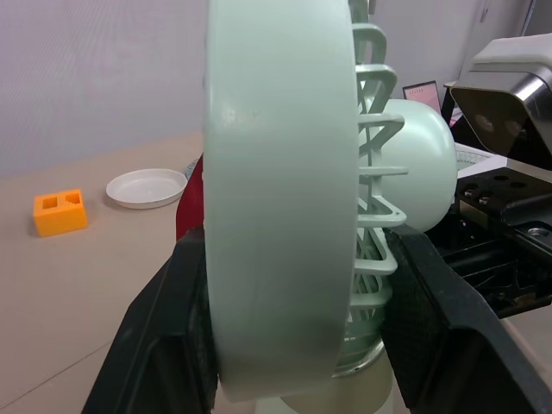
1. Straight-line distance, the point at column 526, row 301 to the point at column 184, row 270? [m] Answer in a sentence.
In the real scene, the point at column 526, row 301 and the point at column 184, row 270 are separated by 0.132 metres, point to point.
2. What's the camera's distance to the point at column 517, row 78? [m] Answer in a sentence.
In this image, the depth of the point at column 517, row 78 is roughly 0.108 metres.
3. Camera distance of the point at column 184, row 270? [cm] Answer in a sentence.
In camera coordinates, the point at column 184, row 270 has a depth of 6.9 centimetres.
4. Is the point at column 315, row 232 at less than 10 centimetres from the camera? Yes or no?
yes
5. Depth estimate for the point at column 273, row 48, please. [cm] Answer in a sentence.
The range from the camera to the point at column 273, row 48 is 5.9 centimetres.
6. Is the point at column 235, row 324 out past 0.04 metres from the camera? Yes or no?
yes
